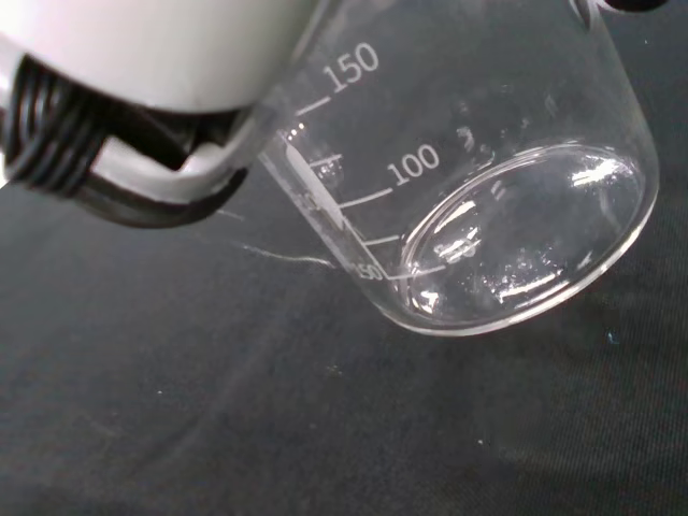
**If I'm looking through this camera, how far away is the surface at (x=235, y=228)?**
281 millimeters.

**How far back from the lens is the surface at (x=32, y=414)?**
Around 237 millimeters.

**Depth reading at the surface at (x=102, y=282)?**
Roughly 306 millimeters.

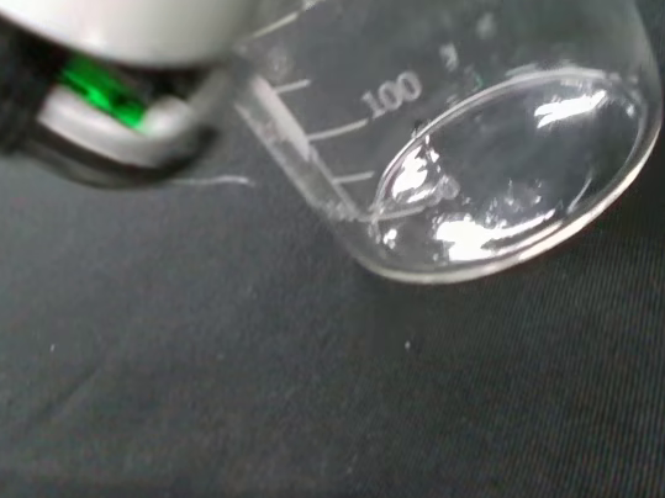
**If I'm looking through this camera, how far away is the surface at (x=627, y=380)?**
101 millimeters.

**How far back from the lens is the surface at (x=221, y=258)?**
Around 186 millimeters.

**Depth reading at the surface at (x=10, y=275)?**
Roughly 258 millimeters.

